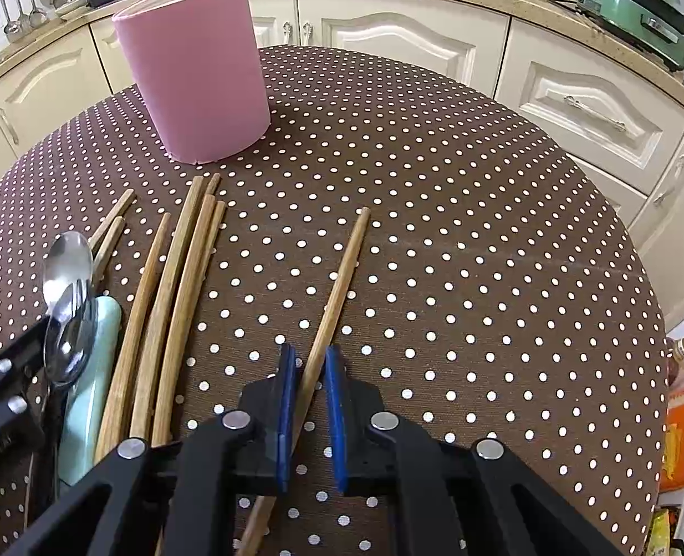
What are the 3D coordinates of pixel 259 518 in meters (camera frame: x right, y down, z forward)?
(-0.026, 0.083, 0.094)

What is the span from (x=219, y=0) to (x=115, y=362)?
0.604 feet

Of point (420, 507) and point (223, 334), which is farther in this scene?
point (223, 334)

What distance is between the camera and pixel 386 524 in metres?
0.09

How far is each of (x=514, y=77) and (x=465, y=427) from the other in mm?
617

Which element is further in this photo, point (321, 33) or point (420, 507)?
point (321, 33)

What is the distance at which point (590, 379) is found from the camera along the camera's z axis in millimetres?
121

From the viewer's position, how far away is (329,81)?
266 millimetres

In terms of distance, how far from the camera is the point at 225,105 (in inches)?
6.90

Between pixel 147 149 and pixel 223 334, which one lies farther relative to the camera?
pixel 147 149

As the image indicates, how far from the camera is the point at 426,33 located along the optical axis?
490mm

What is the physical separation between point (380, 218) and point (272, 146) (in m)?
0.09

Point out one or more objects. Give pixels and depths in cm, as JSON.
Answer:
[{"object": "pale green handle", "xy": [88, 388], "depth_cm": 10.8}, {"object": "single wooden chopstick", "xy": [341, 283], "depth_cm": 14.7}, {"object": "pink cylindrical holder", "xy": [197, 66], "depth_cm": 14.7}, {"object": "brown dotted tablecloth", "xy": [447, 260], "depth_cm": 15.7}]

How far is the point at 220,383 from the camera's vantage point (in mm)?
123

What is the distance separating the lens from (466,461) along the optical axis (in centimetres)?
6.7

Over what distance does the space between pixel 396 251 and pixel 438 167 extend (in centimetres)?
7.5

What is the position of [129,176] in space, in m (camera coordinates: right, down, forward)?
(-0.145, -0.070, 0.196)

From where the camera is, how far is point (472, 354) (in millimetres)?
131
